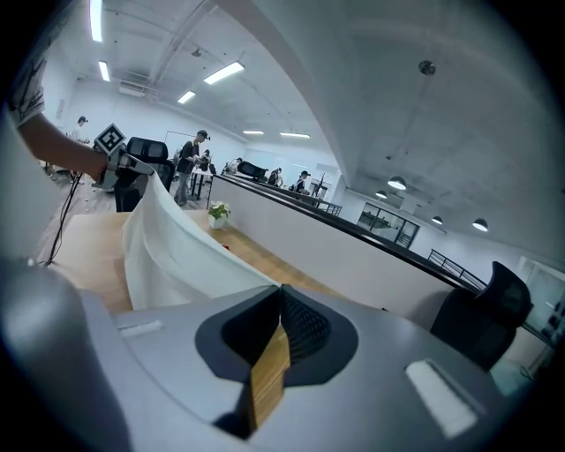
[request] What depth would a depth sensor at the camera report for the spot at pixel x=230, y=101? Give it in inches. No need to be exact. Just the number.
[reply] 144
[request] Tell me how much more distant the spot at pixel x=327, y=100 is than the spot at pixel x=208, y=229. Give it in inches. No need to be exact. Just the number.
[reply] 27
[request] Roughly how far is the spot at pixel x=320, y=274 from the spot at pixel x=230, y=101 in the actual scene? Give it in inches. No need to be exact. Just the number.
[reply] 231
